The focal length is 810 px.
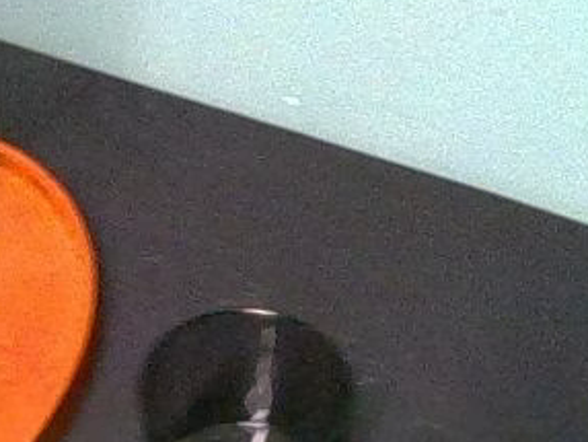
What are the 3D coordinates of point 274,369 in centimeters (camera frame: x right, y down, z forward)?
(-0.7, 5.2, 28.5)

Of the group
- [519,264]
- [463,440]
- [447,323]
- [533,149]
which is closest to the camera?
[463,440]

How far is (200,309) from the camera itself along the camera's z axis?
352mm

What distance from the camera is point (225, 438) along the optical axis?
0.292 metres

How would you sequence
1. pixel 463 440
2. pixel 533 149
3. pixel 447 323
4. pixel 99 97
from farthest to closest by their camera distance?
pixel 99 97 > pixel 533 149 > pixel 447 323 > pixel 463 440

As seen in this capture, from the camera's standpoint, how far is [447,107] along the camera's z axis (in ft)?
1.450

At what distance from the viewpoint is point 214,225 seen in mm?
402

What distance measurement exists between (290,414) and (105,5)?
0.331m

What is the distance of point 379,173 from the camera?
447mm

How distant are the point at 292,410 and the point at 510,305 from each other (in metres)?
0.125

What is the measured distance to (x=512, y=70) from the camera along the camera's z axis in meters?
0.416

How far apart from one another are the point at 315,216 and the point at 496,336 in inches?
4.25

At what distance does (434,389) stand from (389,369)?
19 mm

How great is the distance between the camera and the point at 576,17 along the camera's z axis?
1.279 ft

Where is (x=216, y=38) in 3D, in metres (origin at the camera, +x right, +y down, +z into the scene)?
(-0.047, -0.108, 0.489)

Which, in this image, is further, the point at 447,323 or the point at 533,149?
the point at 533,149

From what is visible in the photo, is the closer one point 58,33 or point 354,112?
point 354,112

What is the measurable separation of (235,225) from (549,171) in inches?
6.31

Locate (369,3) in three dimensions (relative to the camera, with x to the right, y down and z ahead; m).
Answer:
(0.036, -0.110, 0.432)

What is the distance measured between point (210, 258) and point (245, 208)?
43 mm

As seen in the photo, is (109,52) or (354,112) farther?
(109,52)

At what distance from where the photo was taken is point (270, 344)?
281mm

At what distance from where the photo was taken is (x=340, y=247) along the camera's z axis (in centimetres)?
39.4
